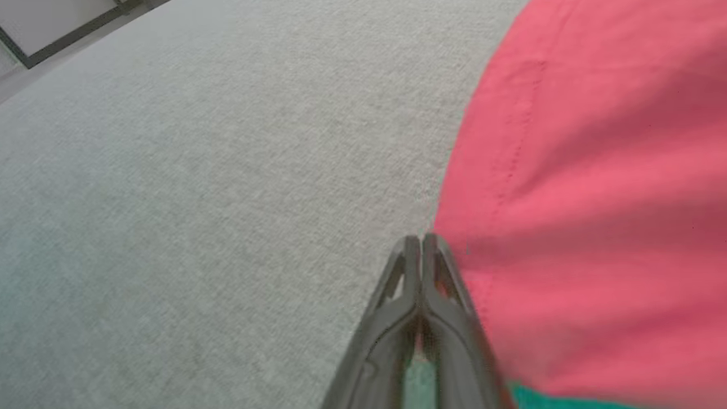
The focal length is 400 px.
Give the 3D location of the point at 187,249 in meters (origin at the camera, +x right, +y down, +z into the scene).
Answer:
(-0.069, 0.018, 0.168)

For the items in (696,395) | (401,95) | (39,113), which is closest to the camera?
(696,395)

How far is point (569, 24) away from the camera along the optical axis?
115 millimetres

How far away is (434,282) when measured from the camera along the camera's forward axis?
8.4 cm

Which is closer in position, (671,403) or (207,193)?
(671,403)

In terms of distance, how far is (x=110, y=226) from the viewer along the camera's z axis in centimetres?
19.9

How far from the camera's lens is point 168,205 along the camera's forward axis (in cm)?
19.3

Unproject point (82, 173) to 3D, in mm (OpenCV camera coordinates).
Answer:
(-157, -17, 245)

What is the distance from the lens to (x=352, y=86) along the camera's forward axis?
20.6 cm

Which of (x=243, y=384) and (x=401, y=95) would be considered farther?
(x=401, y=95)

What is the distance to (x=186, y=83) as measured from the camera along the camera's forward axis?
27.8cm

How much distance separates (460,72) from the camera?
0.604ft

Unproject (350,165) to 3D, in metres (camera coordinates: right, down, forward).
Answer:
(-0.005, -0.016, 0.165)

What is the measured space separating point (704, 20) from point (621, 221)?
0.056 meters

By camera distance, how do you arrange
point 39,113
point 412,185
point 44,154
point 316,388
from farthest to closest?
1. point 39,113
2. point 44,154
3. point 412,185
4. point 316,388

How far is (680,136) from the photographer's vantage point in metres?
0.084

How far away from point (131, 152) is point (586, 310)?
0.796 feet

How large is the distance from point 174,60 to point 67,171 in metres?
0.117

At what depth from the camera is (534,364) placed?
3.18 inches

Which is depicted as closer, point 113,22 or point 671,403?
point 671,403

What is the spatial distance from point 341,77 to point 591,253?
16.7 cm

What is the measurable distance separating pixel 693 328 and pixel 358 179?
0.379 feet

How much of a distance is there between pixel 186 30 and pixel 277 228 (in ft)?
0.958
